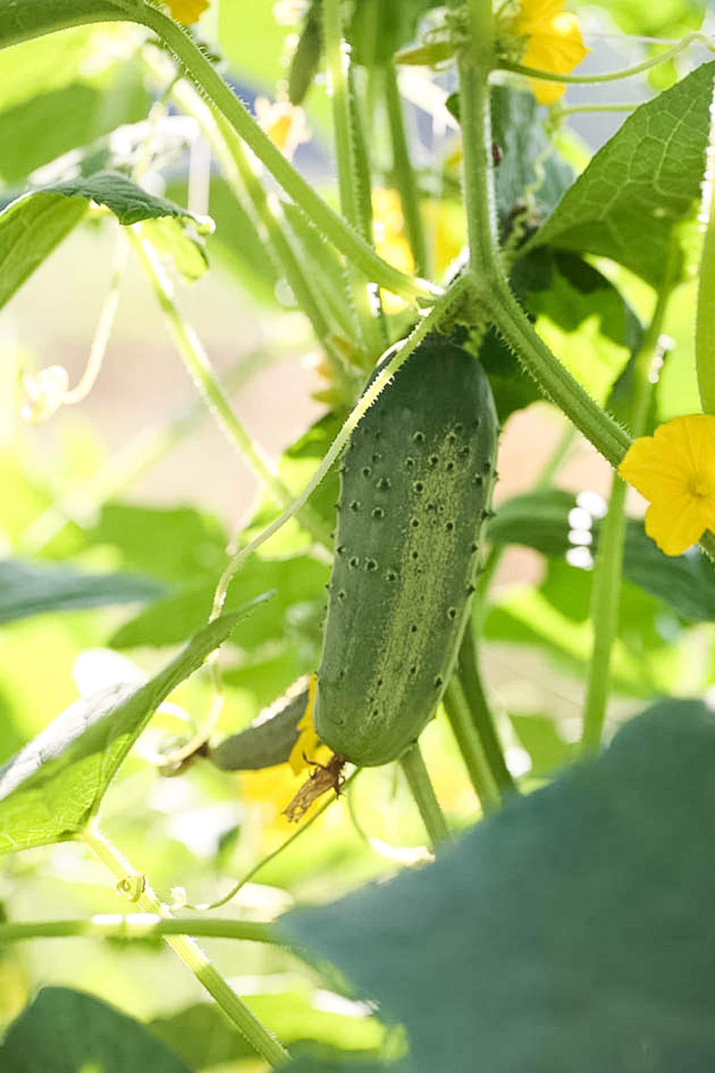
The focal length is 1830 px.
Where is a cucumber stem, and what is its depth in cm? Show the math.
Location: (190, 954)
Edges: (87, 830), (282, 1063)
Span in the image = √((282 - 87)² + (1063 - 830)²) = 304 px
Real span ≈ 7.9 cm
Depth = focal length · real span / span in the image = 1830 · 7.9 / 304 = 47.6 cm
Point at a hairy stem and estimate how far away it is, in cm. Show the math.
Location: (343, 437)
Edges: (211, 617), (462, 279)
Span in the image = √((462 - 211)² + (617 - 279)²) = 421 px
Real span ≈ 10.5 cm
Depth = focal length · real span / span in the image = 1830 · 10.5 / 421 = 45.6 cm
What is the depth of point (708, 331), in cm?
45.2
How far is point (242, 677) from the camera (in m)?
0.731
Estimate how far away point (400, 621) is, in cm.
46.3
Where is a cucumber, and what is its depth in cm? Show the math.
Location: (406, 554)
Edges: (361, 766), (448, 341)
Span in the image = √((448 - 361)² + (766 - 341)²) = 434 px
Real span ≈ 11.0 cm
Depth = focal length · real span / span in the image = 1830 · 11.0 / 434 = 46.4 cm
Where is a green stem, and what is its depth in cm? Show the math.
Location: (615, 533)
Edges: (586, 752), (671, 246)
Span in the image = √((671 - 586)² + (752 - 246)²) = 513 px
Real span ≈ 15.1 cm
Depth = focal length · real span / span in the image = 1830 · 15.1 / 513 = 53.9 cm
